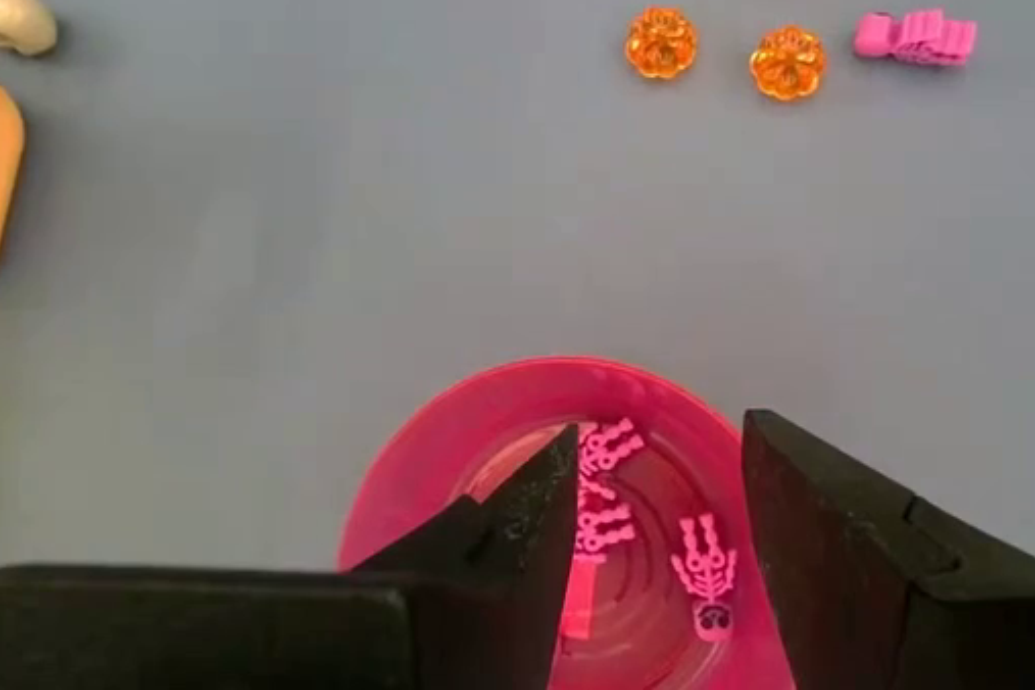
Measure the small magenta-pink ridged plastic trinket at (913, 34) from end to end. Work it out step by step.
Actual size: about 3.5 cm
Edges: (857, 31), (975, 39)
Size in pixels = sqrt((975 - 857)^2 + (39 - 31)^2) = 118 px
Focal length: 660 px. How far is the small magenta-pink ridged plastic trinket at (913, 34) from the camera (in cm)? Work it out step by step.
Distance = focal length * actual size / size in pixels = 660 * 3.5 / 118 = 19.6 cm
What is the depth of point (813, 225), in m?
0.21
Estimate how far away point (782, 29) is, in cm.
21.8
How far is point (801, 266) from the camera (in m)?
0.21
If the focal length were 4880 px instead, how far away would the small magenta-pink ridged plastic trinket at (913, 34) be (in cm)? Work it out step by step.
Distance = focal length * actual size / size in pixels = 4880 * 3.5 / 118 = 144.7 cm
